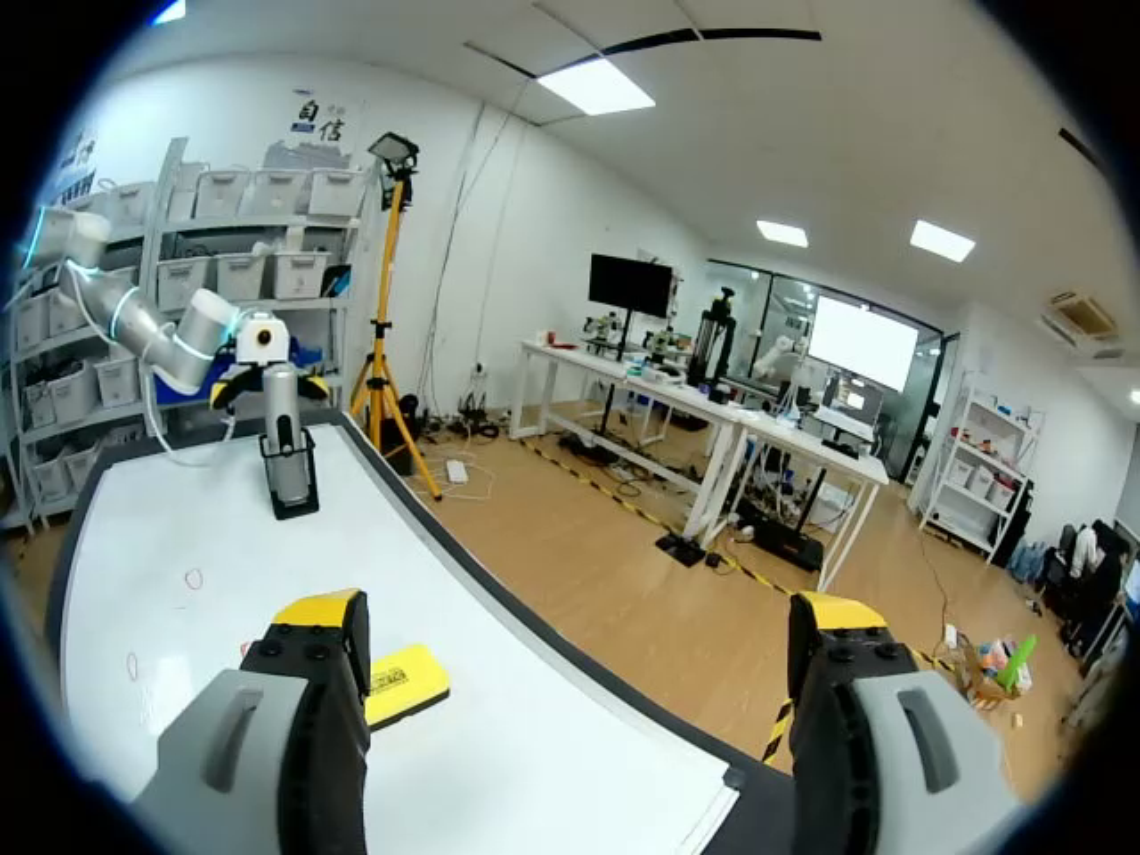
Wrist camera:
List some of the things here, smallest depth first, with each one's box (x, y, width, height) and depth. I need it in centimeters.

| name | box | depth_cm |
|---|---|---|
| white storage bin | [308, 167, 57, 50] | 119.0 |
| white storage bin | [274, 251, 56, 48] | 127.2 |
| white projection screen | [809, 296, 108, 96] | 149.4 |
| yellow tripod | [351, 175, 91, 326] | 165.8 |
| black monitor | [588, 253, 84, 64] | 233.3 |

